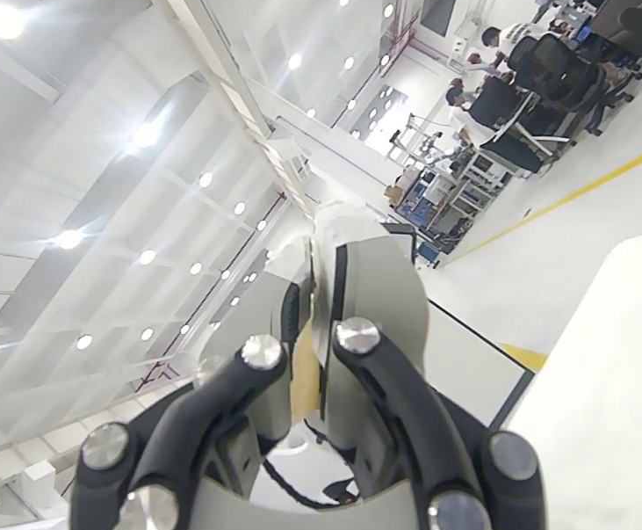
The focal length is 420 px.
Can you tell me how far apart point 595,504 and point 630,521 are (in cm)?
4.4

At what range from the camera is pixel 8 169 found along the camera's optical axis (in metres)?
3.00

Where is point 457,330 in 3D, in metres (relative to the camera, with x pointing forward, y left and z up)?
(2.175, -0.685, -0.314)

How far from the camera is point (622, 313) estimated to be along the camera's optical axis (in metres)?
0.50

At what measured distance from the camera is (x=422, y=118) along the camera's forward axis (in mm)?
5817

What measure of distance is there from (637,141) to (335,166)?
121.63 inches

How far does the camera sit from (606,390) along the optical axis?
17.54 inches

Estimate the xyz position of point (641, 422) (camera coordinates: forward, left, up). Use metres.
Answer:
(0.375, -0.273, -0.133)

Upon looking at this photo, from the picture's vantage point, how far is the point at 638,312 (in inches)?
18.57

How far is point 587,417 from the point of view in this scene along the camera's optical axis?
44.9cm

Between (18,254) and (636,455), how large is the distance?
432.7 centimetres

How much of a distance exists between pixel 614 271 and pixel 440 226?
214.59 inches

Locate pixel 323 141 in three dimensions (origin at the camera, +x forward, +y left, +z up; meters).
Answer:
(5.213, -0.068, 1.570)

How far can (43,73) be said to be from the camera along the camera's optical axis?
277.8 cm

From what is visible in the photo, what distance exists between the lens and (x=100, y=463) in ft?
0.22

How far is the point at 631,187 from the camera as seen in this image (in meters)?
2.53
